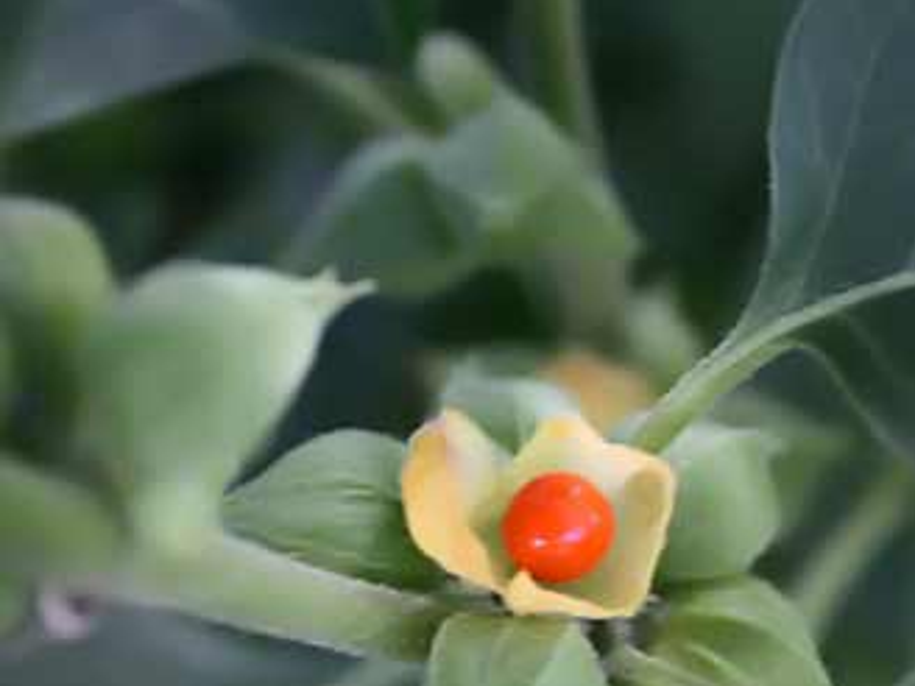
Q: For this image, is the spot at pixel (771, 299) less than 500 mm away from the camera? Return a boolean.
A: true
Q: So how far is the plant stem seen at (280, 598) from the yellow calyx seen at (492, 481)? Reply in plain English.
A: Roughly 20 mm in a straight line.
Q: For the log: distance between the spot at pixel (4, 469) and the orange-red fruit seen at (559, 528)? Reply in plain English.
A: Just about 41 mm.
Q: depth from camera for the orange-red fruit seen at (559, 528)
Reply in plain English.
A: About 188 mm from the camera.
